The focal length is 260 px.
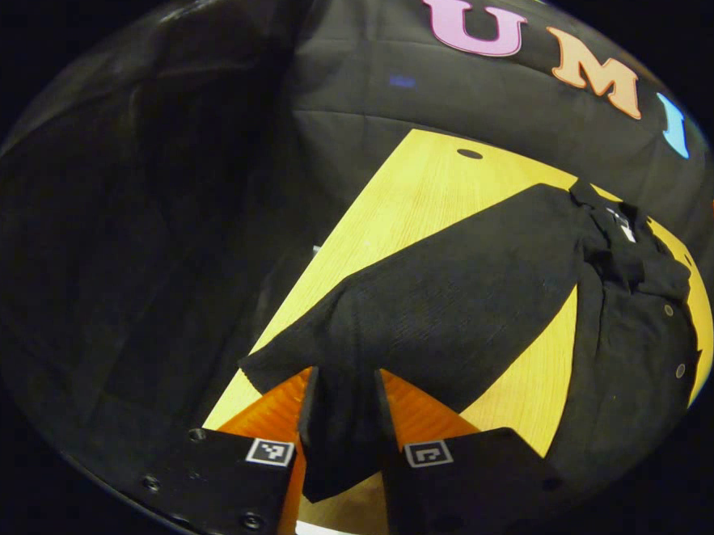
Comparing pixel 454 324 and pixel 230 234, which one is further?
pixel 230 234

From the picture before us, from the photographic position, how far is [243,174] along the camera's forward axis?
0.54 meters

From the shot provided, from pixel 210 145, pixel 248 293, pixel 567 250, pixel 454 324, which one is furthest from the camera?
pixel 248 293

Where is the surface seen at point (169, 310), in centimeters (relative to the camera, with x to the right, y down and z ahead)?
(-35.6, 9.3, 38.5)

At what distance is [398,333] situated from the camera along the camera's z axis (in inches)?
5.91

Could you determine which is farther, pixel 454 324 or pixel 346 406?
pixel 454 324

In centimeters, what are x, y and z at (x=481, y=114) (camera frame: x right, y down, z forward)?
(35.3, -48.8, 53.2)

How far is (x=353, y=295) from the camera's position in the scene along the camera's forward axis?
17.1 centimetres

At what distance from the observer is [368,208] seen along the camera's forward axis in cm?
26.0

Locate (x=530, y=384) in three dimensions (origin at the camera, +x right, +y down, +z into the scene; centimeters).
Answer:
(11.5, 8.7, 12.3)

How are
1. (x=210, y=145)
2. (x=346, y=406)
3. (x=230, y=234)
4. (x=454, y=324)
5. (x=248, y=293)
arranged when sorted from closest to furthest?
(x=346, y=406), (x=454, y=324), (x=210, y=145), (x=230, y=234), (x=248, y=293)

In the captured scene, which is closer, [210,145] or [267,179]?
[210,145]

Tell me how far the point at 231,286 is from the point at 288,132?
56.9cm

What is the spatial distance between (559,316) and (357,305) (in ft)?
0.56

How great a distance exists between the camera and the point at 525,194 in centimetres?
29.5

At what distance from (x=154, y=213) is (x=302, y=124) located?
61.6cm

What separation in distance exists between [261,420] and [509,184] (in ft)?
1.42

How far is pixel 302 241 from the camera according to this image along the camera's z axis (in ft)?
3.01

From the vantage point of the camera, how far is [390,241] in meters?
0.22

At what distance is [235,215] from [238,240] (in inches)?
2.89

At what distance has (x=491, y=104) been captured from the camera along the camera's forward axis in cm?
49.5

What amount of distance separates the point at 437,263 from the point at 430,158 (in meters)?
0.28

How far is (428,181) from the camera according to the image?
31.3 cm
